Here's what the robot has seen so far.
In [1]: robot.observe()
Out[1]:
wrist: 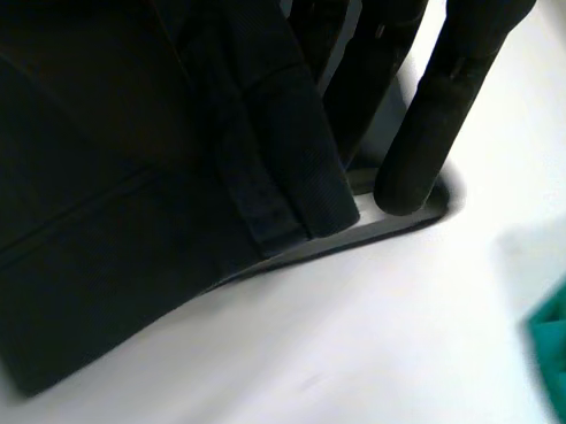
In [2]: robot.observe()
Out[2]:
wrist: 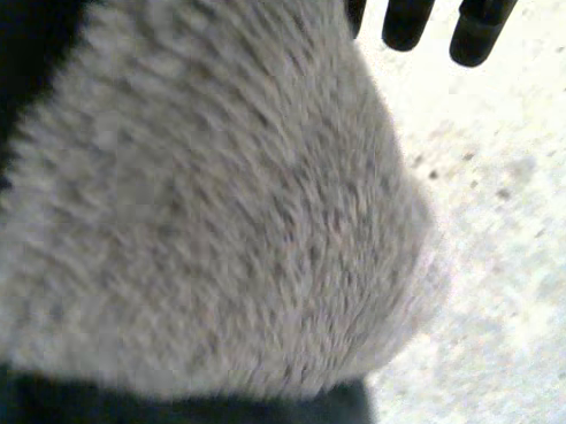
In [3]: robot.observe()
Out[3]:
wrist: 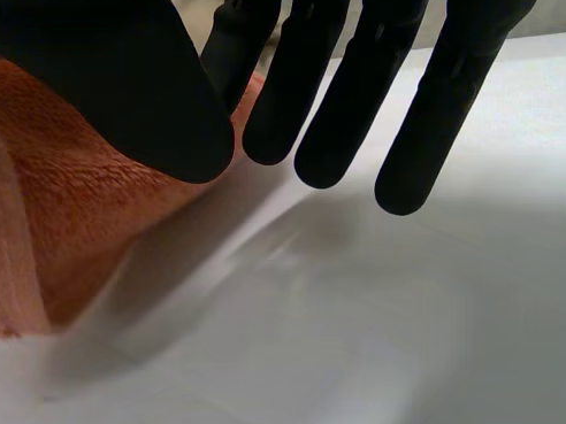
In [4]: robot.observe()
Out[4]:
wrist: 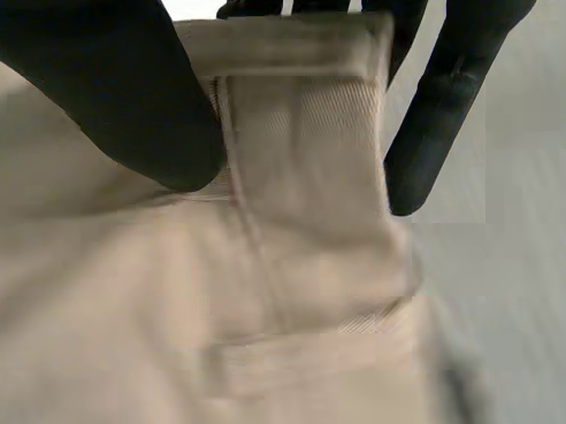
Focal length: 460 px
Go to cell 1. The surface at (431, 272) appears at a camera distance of 0.280 m.
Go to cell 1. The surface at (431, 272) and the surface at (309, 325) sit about 0.102 m from each other.
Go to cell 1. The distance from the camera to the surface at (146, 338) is 0.172 m.
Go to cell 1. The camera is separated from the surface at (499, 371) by 0.287 m.
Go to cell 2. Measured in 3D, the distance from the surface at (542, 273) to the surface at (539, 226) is 0.050 m.
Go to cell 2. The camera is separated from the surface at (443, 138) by 0.498 m.
